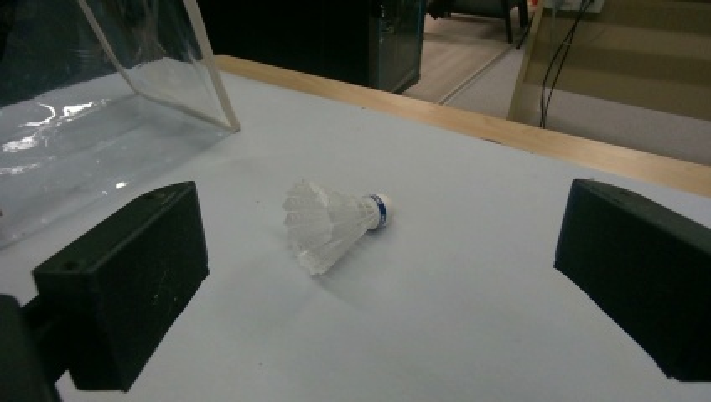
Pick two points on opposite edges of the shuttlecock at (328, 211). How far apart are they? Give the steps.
Physical span ≈ 5.3 cm
Opposite edges: (305, 182), (354, 244)
Apparent span = √((354 - 305)² + (244 - 182)²) = 79 px
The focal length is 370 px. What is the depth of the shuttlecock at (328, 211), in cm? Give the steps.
Depth = focal length × physical span / apparent span = 370 × 5.3 / 79 = 24.8 cm
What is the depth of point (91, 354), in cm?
6.0
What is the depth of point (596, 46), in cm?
118.8
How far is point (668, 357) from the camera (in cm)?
6.6
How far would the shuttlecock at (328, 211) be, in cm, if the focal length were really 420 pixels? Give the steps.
Depth = focal length × physical span / apparent span = 420 × 5.3 / 79 = 28.2 cm
